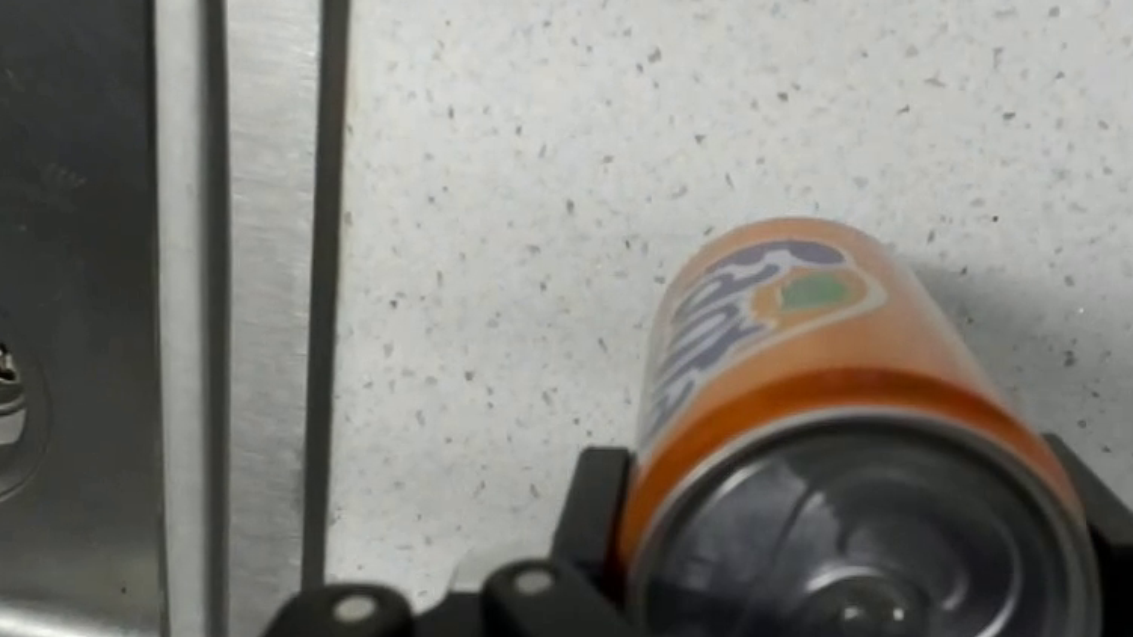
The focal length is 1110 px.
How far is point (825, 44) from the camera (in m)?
0.25
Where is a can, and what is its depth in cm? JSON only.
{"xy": [854, 545], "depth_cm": 13.4}
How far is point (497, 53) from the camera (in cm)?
26.0
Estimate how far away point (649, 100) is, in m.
0.26
